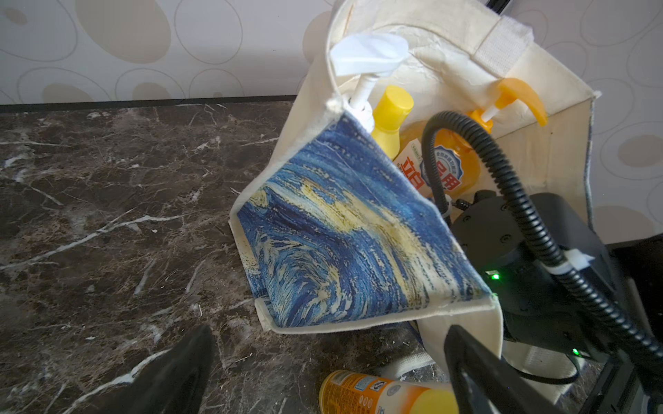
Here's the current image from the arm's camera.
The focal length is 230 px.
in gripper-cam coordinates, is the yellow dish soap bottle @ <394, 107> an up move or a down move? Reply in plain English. Going by the hand-eye camera, the hand must shift toward the yellow dish soap bottle @ <394, 107> up.
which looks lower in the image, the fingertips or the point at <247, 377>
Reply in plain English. In the image, the point at <247, 377> appears lower than the fingertips.
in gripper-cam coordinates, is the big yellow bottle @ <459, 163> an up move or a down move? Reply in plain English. Going by the hand-eye camera, the hand must shift toward the big yellow bottle @ <459, 163> up.
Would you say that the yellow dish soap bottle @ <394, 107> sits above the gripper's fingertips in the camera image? Yes.
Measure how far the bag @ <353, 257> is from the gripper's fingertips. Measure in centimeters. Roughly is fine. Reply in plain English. The bag is located 7cm from the end effector's fingertips.
